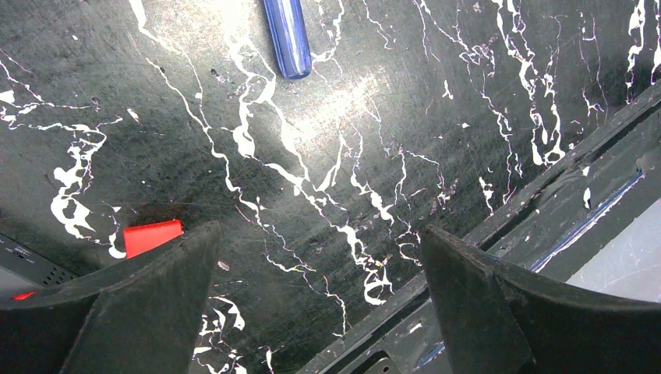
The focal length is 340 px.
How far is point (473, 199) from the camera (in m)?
0.303
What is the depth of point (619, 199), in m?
0.388
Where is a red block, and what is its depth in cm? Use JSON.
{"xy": [145, 237], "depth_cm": 18.8}
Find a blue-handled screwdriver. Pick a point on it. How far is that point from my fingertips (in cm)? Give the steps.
Where the fingertips would meet: at (319, 230), depth: about 14.9 cm
Blue-handled screwdriver: at (290, 23), depth: about 19.1 cm
Forward = object depth - fingertip depth = 19.1 - 14.9 = 4.2 cm
Right of the fingertips: about -1.7 cm
Down from the fingertips: about -11.3 cm
Straight-line distance = sqrt(forward^2 + right^2 + down^2) = sqrt(4.2^2 + (-1.7)^2 + (-11.3)^2) = 12.2 cm
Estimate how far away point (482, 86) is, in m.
0.272
